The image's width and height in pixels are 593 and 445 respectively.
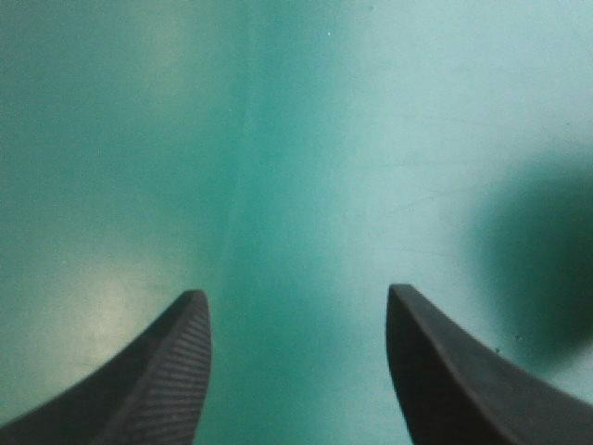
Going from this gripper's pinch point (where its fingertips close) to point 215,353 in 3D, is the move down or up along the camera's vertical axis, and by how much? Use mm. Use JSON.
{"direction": "down", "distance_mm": 56}

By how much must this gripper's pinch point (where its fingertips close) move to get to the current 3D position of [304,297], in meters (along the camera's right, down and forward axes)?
(0.005, 0.025, 0.147)

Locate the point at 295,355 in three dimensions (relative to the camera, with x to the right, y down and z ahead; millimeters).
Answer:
(1, 88, 260)

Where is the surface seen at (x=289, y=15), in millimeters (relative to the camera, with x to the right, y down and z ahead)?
(-2, -122, 304)

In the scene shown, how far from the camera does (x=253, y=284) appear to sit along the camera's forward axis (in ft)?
0.882

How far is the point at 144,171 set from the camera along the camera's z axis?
28.4 cm

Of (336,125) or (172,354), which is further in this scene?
(336,125)

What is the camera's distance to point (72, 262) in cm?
27.3

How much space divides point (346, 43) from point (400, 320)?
0.235 m

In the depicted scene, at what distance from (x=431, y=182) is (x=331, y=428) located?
0.500ft

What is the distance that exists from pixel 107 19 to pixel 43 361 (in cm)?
21.5

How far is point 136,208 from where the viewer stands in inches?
10.99

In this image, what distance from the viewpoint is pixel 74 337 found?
26.4 centimetres

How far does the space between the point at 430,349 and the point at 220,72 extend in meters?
0.249

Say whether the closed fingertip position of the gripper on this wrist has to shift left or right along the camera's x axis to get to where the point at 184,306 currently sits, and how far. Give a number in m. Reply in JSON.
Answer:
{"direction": "left", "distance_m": 0.026}

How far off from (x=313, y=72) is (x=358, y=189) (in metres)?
0.082

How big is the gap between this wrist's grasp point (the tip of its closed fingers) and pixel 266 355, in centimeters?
15.2

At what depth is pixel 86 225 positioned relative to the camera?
277mm

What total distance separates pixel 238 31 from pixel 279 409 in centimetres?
23.3

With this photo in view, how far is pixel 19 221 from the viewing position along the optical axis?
0.914 ft

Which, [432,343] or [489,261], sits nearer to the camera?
[432,343]

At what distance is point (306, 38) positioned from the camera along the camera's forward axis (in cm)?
30.0

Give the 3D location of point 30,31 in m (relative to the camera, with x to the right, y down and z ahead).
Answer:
(-0.172, -0.111, 0.304)

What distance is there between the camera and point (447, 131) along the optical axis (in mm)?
286

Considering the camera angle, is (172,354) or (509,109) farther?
(509,109)
